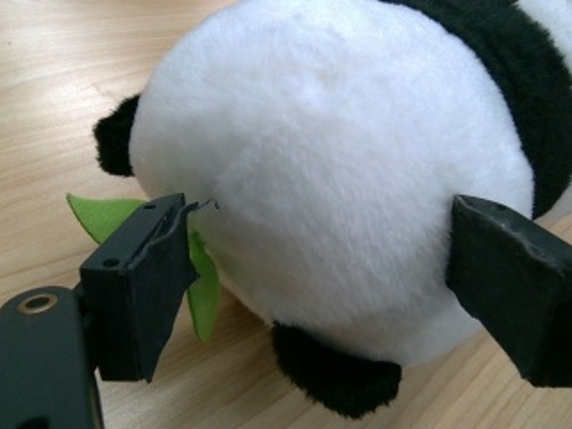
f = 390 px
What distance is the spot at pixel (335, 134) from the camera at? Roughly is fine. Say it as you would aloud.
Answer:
ten centimetres
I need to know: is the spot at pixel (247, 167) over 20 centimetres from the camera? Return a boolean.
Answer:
false
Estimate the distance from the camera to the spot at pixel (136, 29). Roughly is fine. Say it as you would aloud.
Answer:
thirty centimetres
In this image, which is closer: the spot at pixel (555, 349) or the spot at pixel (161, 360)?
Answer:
the spot at pixel (555, 349)
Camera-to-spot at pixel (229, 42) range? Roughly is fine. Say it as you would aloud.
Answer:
twelve centimetres
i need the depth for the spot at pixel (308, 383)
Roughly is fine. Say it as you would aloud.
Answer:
twelve centimetres
